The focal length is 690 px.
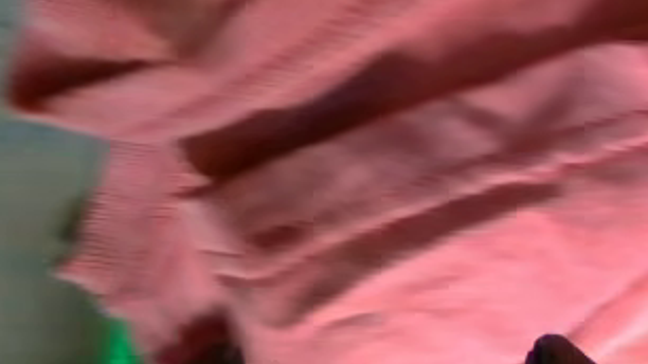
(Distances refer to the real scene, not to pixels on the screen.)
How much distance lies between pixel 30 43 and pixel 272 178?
51 mm

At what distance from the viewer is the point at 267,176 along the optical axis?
0.142m

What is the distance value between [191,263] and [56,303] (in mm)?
55

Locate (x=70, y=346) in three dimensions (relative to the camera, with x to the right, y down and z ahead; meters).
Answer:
(-0.075, 0.049, 0.217)

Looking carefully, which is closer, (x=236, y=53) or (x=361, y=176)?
(x=236, y=53)

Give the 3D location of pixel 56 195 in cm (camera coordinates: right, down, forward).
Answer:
(-5.9, 0.3, 15.8)

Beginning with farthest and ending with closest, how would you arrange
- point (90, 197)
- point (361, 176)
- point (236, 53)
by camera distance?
1. point (90, 197)
2. point (361, 176)
3. point (236, 53)

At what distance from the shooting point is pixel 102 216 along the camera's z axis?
0.161m

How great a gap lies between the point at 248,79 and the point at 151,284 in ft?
0.235

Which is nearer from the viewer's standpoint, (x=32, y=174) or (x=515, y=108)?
(x=515, y=108)

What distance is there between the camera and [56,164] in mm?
149

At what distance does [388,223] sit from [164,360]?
8.7 cm

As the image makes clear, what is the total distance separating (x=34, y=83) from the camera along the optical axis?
0.128 metres

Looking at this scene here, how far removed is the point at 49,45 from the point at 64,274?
77 millimetres

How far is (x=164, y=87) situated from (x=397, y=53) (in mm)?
42

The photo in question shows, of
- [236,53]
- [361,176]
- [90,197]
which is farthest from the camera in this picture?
[90,197]

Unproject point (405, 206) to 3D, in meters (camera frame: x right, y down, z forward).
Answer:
(0.017, 0.005, 0.143)

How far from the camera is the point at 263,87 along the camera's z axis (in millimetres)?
125

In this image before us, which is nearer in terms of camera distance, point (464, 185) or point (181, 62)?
point (181, 62)

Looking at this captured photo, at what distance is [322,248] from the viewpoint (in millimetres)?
151

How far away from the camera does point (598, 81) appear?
0.127 m

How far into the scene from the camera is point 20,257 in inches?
6.92

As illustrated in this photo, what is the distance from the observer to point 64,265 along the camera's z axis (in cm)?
17.9
